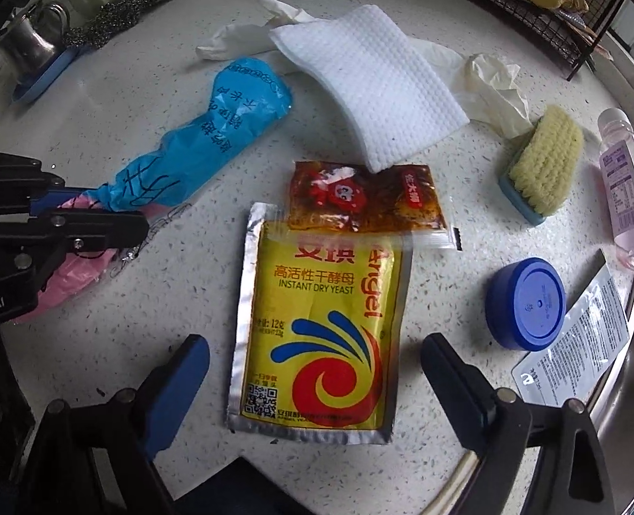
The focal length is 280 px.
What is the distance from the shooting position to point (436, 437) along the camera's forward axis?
8.1 centimetres

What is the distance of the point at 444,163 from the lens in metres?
0.103

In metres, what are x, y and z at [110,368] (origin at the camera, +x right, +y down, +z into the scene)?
(-0.084, 0.046, 0.084)

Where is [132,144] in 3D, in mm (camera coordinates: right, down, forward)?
(-87, -54, 103)

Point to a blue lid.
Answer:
(527, 304)

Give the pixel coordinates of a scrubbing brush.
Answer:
(543, 162)

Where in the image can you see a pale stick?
(451, 487)

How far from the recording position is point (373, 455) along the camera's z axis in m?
0.080

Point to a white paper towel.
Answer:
(373,84)

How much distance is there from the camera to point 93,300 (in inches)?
3.55

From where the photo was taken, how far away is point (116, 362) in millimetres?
85

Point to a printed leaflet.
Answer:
(575, 341)

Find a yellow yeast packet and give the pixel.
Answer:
(323, 327)

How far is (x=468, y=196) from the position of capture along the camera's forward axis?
10.0 cm

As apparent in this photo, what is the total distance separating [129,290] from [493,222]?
0.150m

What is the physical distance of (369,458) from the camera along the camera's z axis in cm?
7.9

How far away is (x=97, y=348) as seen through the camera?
0.086 meters
